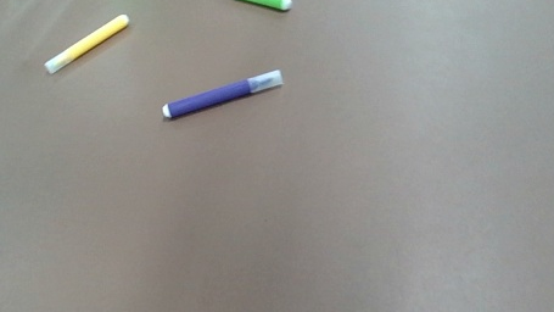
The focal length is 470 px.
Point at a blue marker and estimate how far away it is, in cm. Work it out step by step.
Location: (259, 83)
Edge pixels: (164, 112), (282, 77)
Apparent size = √((282 - 164)² + (112 - 77)²) = 123 px
Real size ≈ 13.2 cm
Distance from the camera = focal length · real size / apparent size = 470 · 13.2 / 123 = 50.4 cm
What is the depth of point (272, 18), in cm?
59.1
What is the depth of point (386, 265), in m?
0.351
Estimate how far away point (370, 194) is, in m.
0.394
